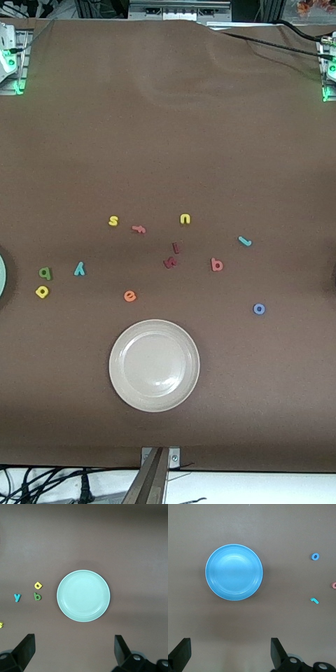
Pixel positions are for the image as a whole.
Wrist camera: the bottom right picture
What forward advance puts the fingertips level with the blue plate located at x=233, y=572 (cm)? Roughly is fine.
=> 33 cm
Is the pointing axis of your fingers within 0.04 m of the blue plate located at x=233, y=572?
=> no
